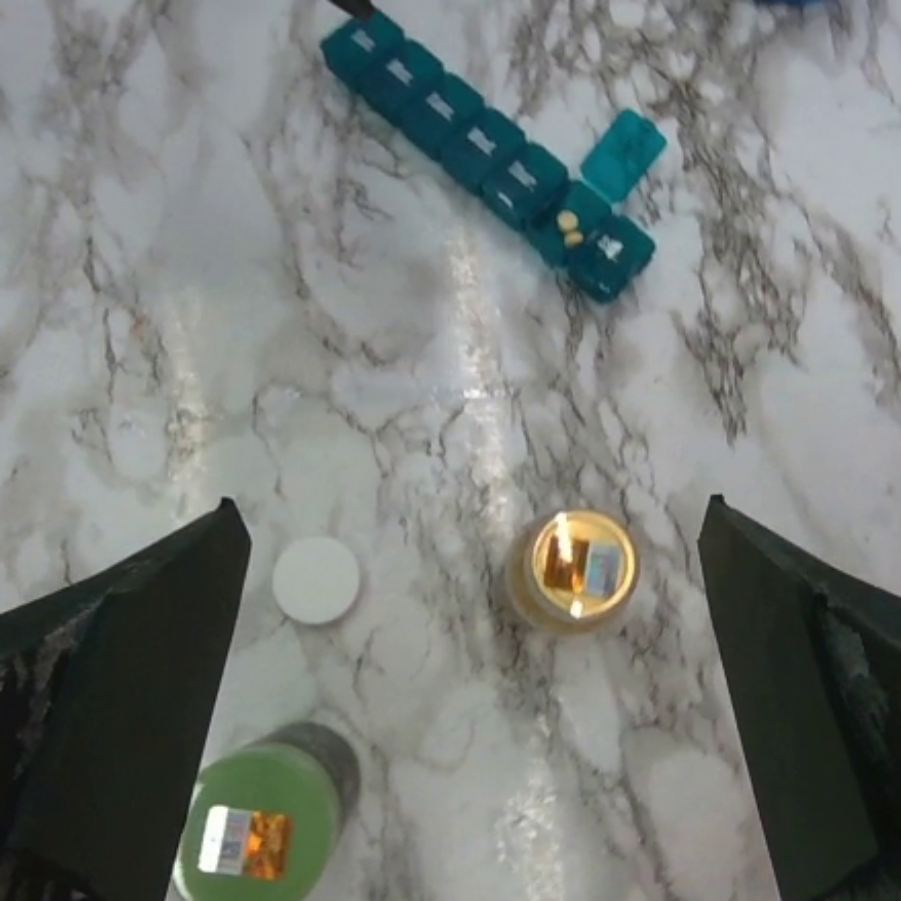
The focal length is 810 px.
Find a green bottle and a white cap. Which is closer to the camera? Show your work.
Green bottle: pixel (271, 807), depth ≈ 24.3 cm
White cap: pixel (317, 575), depth ≈ 35.5 cm
Comparison: 24.3 < 35.5
Closer to the camera: green bottle
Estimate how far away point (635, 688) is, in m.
0.363
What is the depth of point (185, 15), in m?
0.437
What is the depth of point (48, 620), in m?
0.095
